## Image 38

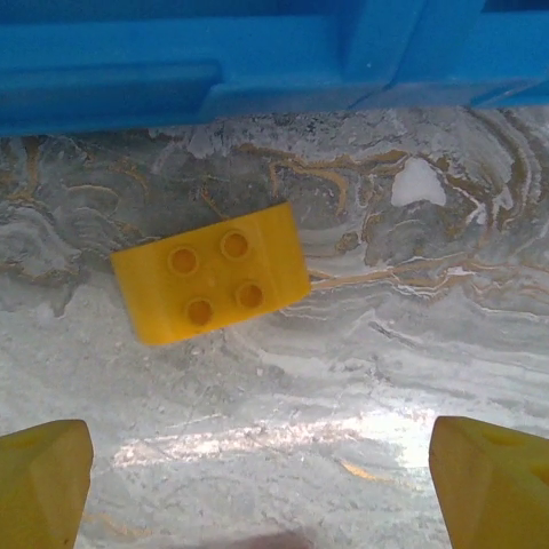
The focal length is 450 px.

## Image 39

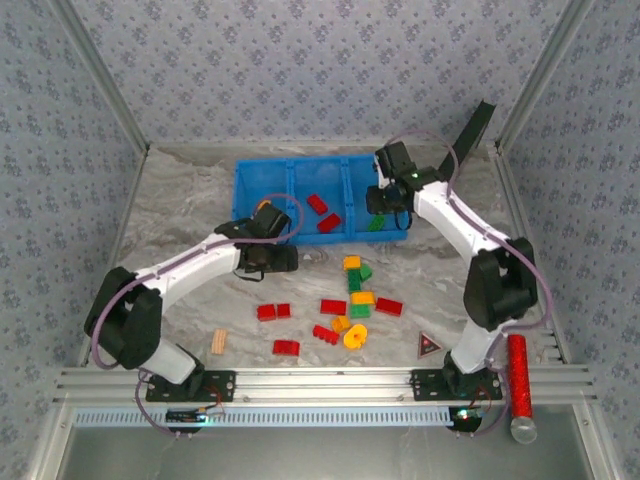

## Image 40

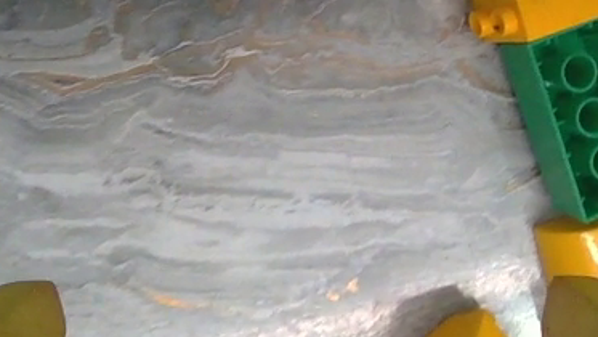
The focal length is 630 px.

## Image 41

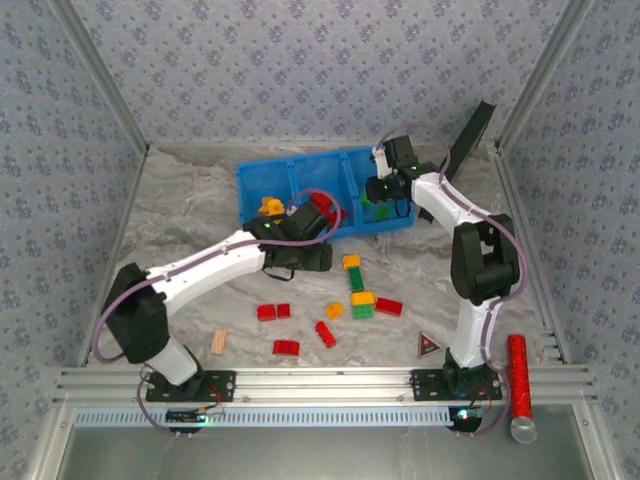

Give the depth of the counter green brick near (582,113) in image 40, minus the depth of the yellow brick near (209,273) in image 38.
7.9 centimeters
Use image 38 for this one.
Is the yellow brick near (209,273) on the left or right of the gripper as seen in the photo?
left
